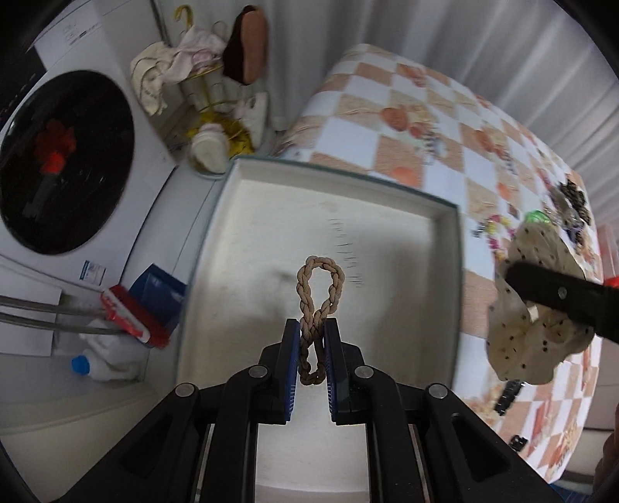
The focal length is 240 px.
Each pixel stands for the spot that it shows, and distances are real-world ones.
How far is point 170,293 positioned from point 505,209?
0.92 m

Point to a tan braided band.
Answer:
(319, 294)

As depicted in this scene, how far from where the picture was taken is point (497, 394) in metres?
0.18

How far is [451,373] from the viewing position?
0.509 feet

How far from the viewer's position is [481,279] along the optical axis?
21.6 cm

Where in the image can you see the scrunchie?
(538, 310)

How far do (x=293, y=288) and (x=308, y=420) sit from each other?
0.11 meters

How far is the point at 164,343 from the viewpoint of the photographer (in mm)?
595

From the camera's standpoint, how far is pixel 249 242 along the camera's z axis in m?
0.20

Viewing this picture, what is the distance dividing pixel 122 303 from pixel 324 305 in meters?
0.75

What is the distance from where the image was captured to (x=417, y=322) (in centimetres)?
19.4

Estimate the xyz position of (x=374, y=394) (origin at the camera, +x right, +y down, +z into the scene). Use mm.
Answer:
(19, 39, 63)

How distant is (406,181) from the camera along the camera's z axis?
0.780ft

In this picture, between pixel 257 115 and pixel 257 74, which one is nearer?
pixel 257 74

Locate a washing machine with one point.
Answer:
(62,162)

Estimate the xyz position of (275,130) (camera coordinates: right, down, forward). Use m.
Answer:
(-0.157, -0.569, 0.893)

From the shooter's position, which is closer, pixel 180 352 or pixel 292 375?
pixel 292 375

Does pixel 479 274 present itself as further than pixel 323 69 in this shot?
No

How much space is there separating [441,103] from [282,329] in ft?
1.40

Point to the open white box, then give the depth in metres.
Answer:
(248, 216), 0.208 metres

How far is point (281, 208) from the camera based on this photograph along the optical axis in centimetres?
21.1
